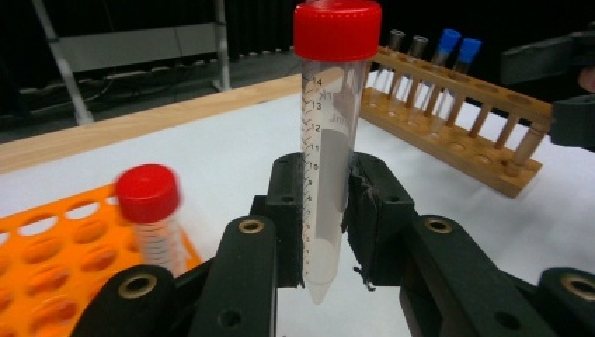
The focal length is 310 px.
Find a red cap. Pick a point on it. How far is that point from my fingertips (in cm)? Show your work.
Where the fingertips would meet: pixel (323, 189), depth ≈ 11.4 cm
Red cap: pixel (148, 194), depth ≈ 9.9 cm
Ahead = object depth - fingertip depth = 9.9 - 11.4 = -1.5 cm
Right of the fingertips ≈ -5.8 cm
Down from the fingertips ≈ 0.1 cm
Distance = √(ahead² + right² + down²) = √((-1.5)² + (-5.8)² + 0.1²) = 6.0 cm
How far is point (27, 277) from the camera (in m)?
0.15
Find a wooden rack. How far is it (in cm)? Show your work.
Position in the image: (503, 167)
Edge pixels: (439, 159), (468, 76)
Size in the image = √((468 - 439)² + (159 - 76)²) = 88 px
Real size ≈ 9.1 cm
Distance = focal length · real size / size in the image = 310 · 9.1 / 88 = 32.1 cm
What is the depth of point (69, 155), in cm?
33.5
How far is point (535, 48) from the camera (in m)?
0.22
